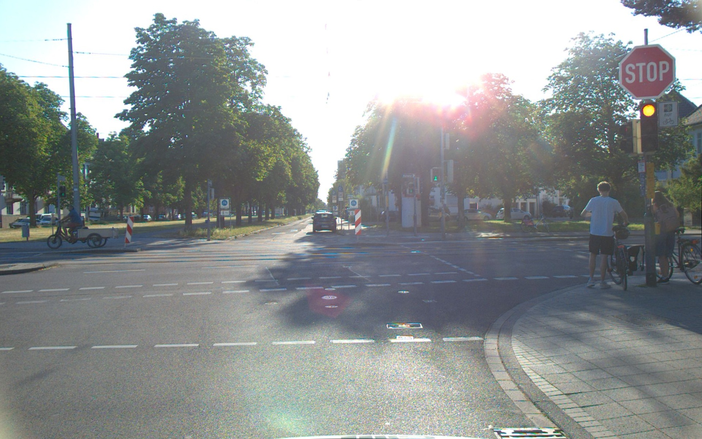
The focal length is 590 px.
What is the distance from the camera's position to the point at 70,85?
33.2 meters

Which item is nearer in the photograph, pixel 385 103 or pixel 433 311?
pixel 433 311

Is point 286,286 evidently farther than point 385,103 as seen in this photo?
No

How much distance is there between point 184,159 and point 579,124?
23.2 m

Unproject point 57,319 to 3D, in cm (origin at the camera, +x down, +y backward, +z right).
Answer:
(144, -859, -435)

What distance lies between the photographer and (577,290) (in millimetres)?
10785

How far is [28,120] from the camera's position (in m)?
56.0

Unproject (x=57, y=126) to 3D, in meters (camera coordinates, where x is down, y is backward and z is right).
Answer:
(-9.66, -66.58, -33.70)

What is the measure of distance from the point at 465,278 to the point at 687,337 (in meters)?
6.36

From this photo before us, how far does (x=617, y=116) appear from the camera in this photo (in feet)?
113

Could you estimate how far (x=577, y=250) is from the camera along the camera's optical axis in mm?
18425

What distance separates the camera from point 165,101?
36.2 m

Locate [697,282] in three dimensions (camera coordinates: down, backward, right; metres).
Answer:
(1.12, -10.37, 5.99)

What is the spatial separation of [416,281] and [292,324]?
4602 mm

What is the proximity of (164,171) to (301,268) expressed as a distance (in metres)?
23.2

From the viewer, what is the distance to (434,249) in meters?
20.0

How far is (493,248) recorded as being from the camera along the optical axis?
19.9 m

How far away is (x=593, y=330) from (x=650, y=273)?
7.12 meters

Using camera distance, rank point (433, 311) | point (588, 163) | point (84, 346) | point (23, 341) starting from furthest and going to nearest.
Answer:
point (588, 163) > point (433, 311) > point (23, 341) > point (84, 346)

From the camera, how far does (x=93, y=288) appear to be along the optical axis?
12061 millimetres

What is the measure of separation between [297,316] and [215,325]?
1261mm

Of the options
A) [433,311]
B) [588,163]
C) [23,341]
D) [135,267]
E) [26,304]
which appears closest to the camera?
[23,341]

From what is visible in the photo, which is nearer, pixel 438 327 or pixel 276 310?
pixel 438 327
